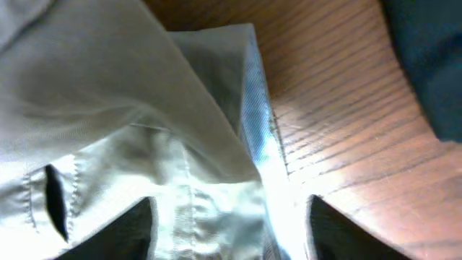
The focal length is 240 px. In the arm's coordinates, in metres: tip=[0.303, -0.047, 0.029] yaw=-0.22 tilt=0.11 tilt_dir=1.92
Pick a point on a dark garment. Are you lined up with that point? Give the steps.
Dark garment: pixel (424, 20)
Spot straight below the gripper: (233, 166)
Offset right in the picture ≈ 0.078 m
Offset up in the picture ≈ 0.075 m
Picture right, in the arm's axes = (cos(yaw), sin(yaw)) = (cos(-0.22), sin(-0.22)) = (0.976, -0.218)
Picture up, in the arm's axes = (-sin(yaw), cos(yaw)) = (0.218, 0.976)
Move = offset right × picture right + offset up × picture up = 0.078 × (0.976, -0.218) + 0.075 × (0.218, 0.976) = (0.092, 0.056) m
Goal = tip + move = (0.303, -0.047) + (0.092, 0.056) = (0.395, 0.009) m
Length of the move = √(0.092² + 0.056²) = 0.108 m
Lined up (within 0.02 m)? 0.108 ≥ 0.02, so no
